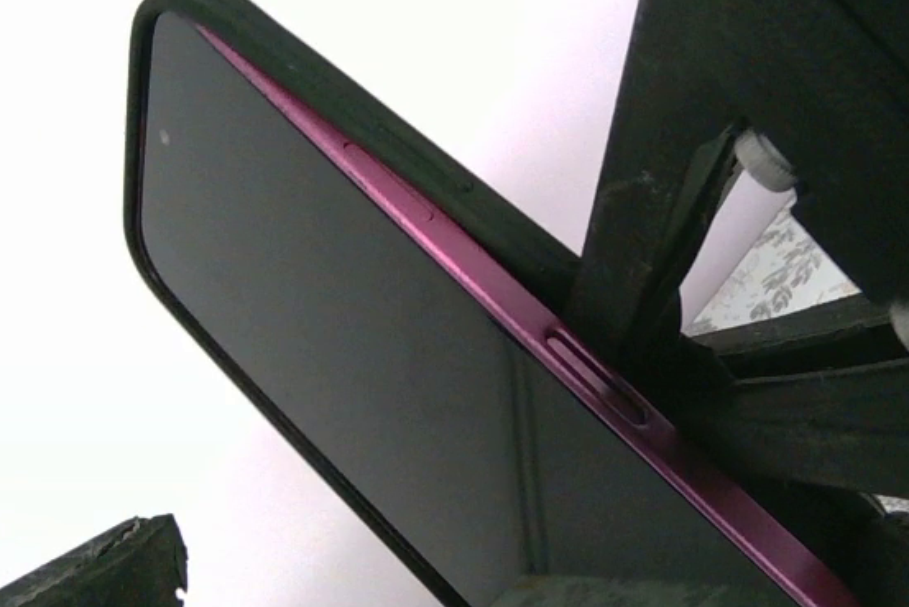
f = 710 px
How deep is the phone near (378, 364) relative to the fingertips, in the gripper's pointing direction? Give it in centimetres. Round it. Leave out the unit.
3
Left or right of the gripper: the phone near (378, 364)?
left
